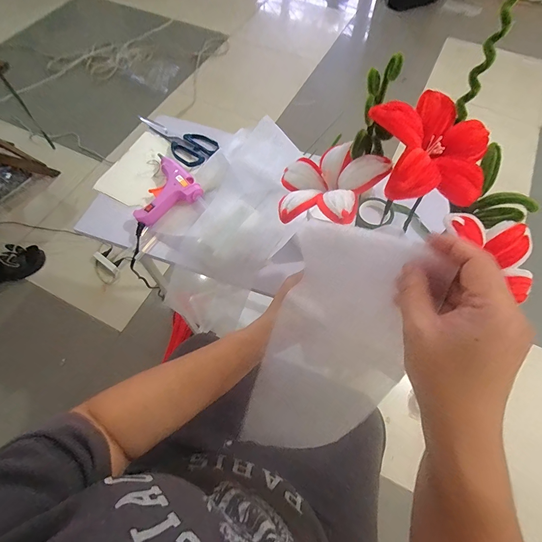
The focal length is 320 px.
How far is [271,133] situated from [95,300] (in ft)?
3.129

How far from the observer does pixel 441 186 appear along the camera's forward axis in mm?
285

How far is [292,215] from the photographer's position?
0.956ft

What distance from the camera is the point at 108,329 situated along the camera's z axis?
42.91 inches

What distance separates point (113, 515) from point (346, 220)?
28.0cm

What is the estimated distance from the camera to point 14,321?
3.554ft

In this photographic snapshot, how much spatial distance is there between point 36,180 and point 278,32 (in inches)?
61.61

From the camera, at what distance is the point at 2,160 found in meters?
1.259

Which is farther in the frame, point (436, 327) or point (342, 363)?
point (342, 363)

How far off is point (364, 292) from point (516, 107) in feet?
8.347

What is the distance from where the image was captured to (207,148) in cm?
55.2

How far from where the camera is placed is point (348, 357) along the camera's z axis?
12.69 inches

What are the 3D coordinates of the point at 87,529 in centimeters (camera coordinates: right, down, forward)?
(-12.2, 17.2, 21.0)

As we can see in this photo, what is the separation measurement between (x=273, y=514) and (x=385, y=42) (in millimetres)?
2628

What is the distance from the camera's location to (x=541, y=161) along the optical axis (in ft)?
5.083

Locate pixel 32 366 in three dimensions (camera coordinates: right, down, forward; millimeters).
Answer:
(-786, 315, 1039)

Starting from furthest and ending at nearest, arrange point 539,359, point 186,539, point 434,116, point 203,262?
1. point 539,359
2. point 203,262
3. point 434,116
4. point 186,539

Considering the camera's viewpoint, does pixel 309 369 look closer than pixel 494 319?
No

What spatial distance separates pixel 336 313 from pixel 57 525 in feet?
0.861

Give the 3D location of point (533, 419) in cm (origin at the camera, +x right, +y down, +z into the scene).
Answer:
(84.7, 47.8, 101.8)

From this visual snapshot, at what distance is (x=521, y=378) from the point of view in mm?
1063

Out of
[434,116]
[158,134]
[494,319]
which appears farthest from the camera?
[158,134]

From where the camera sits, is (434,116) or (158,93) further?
(158,93)
